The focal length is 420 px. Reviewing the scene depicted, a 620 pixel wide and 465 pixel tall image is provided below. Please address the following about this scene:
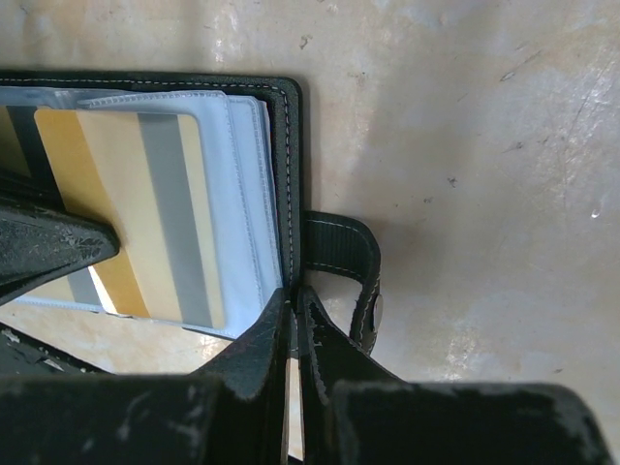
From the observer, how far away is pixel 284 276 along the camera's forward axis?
0.463ft

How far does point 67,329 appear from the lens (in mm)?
218

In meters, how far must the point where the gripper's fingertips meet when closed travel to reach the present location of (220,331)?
0.04

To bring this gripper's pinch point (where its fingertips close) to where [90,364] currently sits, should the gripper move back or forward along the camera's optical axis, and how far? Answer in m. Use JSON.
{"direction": "forward", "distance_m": 0.078}

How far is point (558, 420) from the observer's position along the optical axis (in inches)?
1.25

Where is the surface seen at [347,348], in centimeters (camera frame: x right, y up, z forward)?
(0.8, -2.5, 9.0)

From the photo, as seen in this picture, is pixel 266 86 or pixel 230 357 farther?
pixel 266 86

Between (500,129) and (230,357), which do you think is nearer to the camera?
(230,357)

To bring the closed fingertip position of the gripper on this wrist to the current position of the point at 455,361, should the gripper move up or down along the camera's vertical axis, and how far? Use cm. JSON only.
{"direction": "down", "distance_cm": 2.3}

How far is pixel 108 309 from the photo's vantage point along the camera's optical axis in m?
0.17

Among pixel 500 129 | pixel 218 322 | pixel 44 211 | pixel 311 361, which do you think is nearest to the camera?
pixel 311 361

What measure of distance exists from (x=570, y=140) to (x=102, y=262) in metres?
0.16

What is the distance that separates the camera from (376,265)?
12.9 cm

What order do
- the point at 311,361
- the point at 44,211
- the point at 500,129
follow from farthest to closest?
1. the point at 44,211
2. the point at 500,129
3. the point at 311,361

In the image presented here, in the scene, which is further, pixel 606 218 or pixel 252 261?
pixel 252 261

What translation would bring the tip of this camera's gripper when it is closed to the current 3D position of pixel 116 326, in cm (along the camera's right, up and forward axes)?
(-8.9, -2.4, 5.3)

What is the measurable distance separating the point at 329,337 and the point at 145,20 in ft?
0.35

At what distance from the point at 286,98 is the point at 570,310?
102 millimetres

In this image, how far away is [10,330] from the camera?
240mm

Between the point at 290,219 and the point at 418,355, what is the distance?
0.07m

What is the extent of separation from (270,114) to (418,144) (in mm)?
42

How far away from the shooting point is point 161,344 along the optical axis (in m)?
0.20

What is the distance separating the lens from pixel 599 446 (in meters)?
0.03

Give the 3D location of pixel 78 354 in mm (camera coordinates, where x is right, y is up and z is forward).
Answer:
(-126, -66, 225)

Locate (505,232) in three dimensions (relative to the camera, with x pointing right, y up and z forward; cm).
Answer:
(5.5, 0.0, 11.7)

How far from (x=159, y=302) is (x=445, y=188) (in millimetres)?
114

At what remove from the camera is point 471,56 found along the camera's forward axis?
0.330ft
